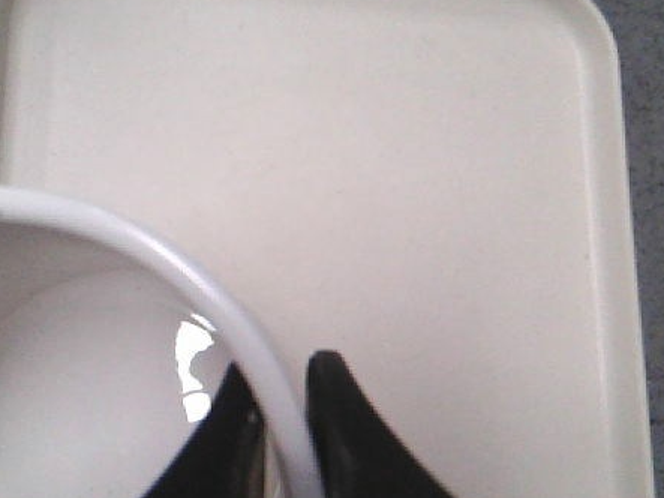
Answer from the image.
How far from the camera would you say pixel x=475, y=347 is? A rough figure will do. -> 10 inches
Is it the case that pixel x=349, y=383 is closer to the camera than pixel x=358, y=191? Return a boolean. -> True
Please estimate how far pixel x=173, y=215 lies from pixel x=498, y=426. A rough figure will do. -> 5 inches
